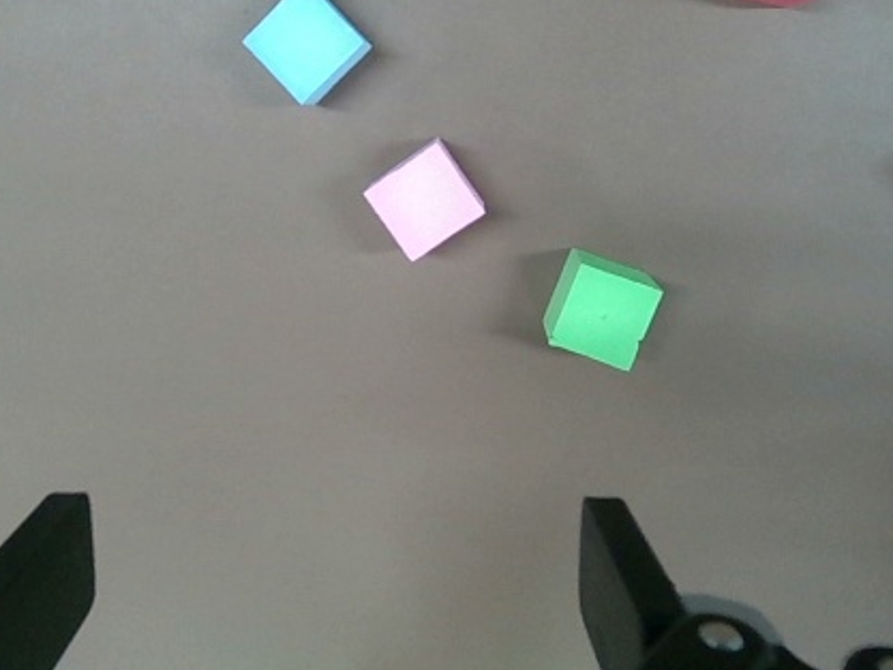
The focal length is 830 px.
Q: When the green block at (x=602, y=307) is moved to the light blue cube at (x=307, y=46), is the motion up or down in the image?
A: Up.
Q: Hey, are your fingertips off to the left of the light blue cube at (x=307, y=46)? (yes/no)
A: No.
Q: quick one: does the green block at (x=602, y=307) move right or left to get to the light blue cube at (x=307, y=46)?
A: Left.
